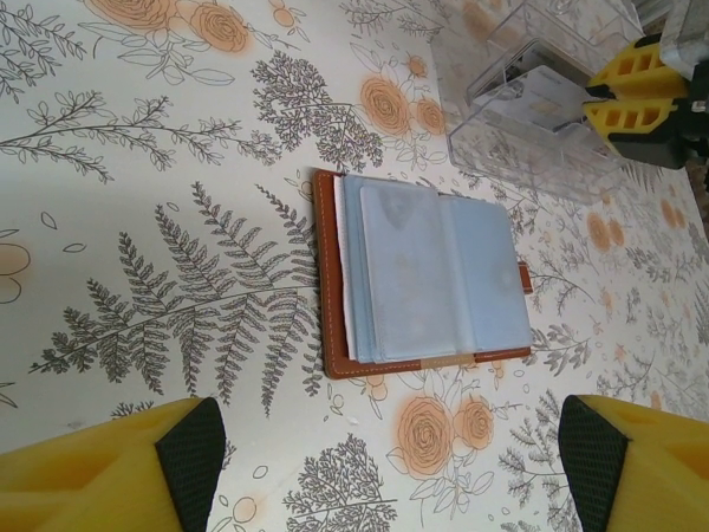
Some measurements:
fingers to the whole card holder at pixel 337,363 how far
[1] 12.0 cm
[2] 7.5 cm
Answer: 1
